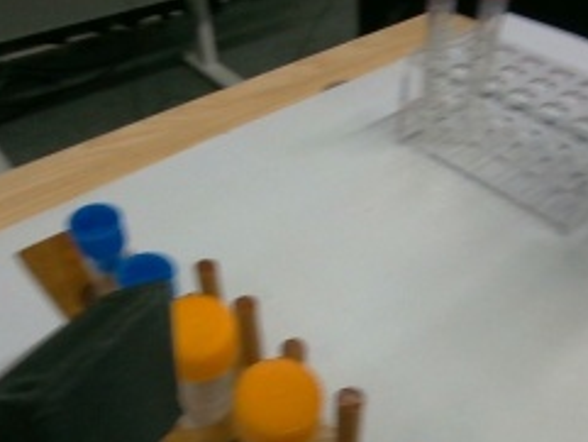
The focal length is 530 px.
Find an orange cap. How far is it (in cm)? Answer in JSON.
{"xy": [276, 406], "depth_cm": 12.1}
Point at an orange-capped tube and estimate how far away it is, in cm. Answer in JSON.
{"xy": [201, 316], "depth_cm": 13.7}
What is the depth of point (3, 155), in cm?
146.7
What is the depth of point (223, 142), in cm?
42.0
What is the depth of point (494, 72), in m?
0.367
